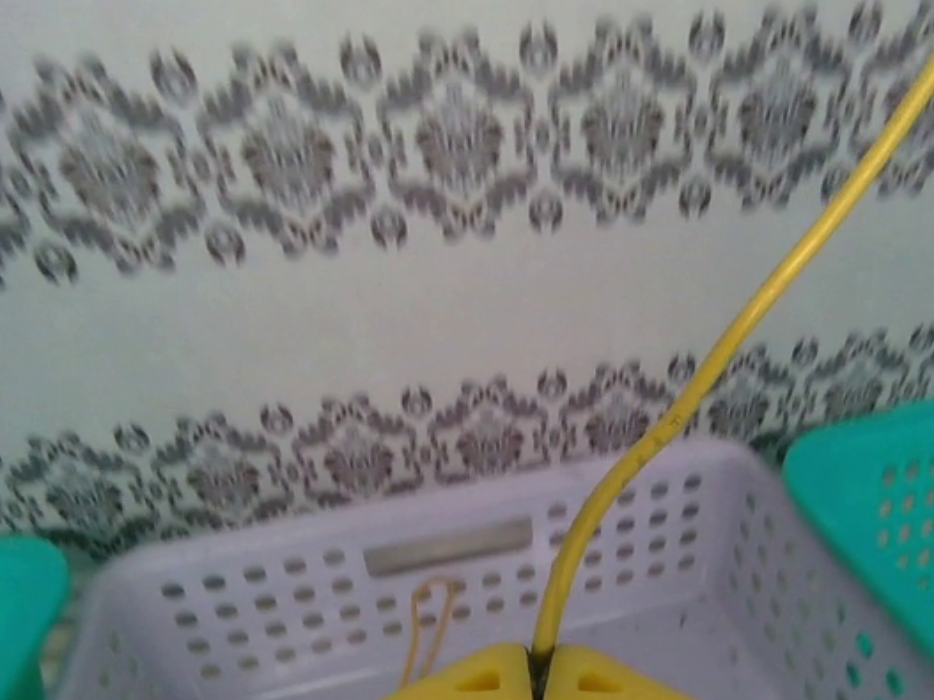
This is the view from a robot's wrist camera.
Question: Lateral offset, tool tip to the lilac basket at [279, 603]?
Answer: left: 10 cm

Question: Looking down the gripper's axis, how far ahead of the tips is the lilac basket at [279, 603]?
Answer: 14 cm

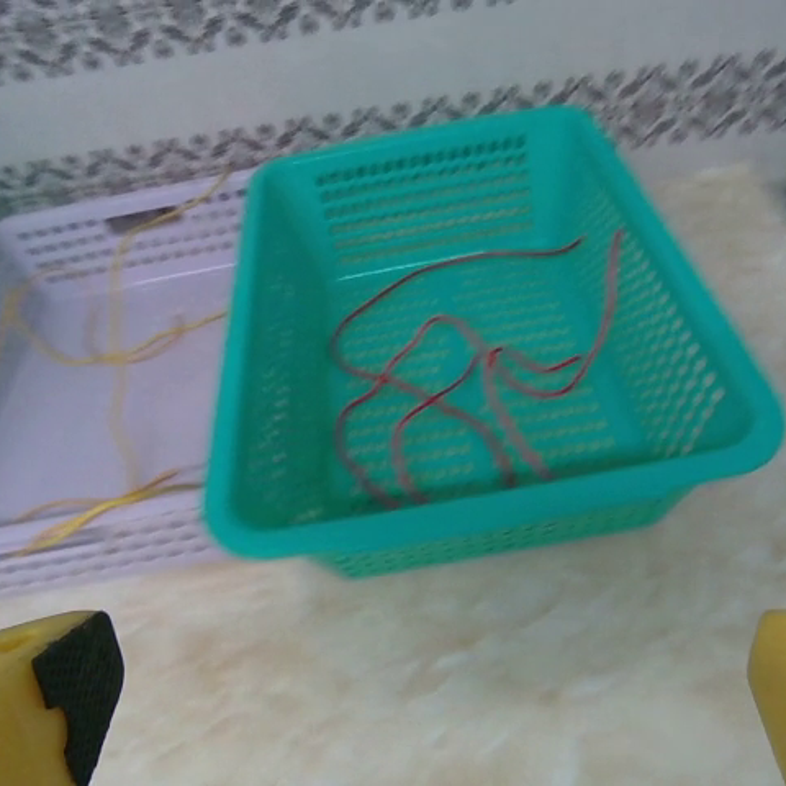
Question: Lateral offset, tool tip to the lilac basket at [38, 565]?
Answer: left: 22 cm

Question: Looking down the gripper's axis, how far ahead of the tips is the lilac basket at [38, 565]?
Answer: 21 cm

